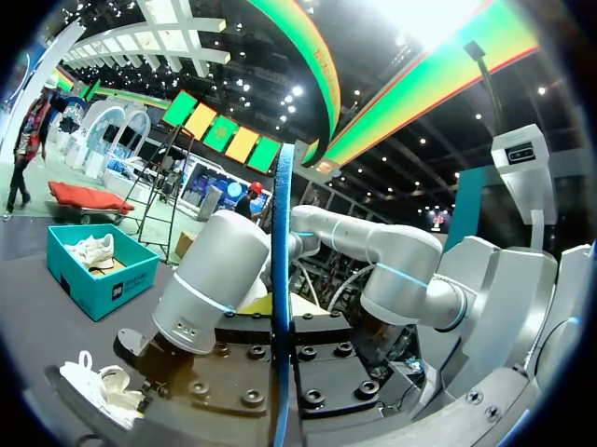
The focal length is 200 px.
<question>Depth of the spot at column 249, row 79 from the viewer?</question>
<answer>451.6 cm</answer>
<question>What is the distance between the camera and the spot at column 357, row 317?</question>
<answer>251.9 cm</answer>
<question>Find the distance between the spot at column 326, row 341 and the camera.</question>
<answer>7.2 cm</answer>
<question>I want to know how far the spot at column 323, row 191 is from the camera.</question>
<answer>233.4 cm</answer>
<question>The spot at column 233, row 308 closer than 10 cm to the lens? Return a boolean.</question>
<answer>false</answer>
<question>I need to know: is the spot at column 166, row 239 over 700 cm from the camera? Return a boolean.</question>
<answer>false</answer>
